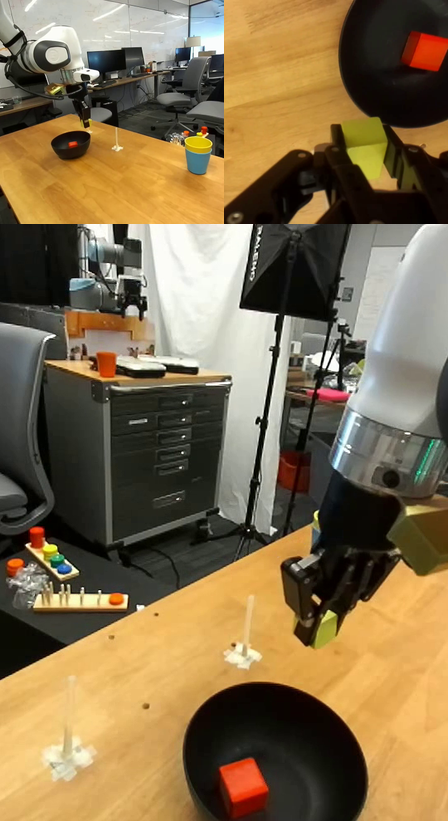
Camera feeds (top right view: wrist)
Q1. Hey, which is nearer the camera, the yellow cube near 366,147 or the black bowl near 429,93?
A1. yellow cube

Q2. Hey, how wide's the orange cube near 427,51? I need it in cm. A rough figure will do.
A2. 4

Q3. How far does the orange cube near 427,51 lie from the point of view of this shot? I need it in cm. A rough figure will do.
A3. 25

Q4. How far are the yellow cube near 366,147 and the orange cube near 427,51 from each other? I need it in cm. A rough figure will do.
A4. 17

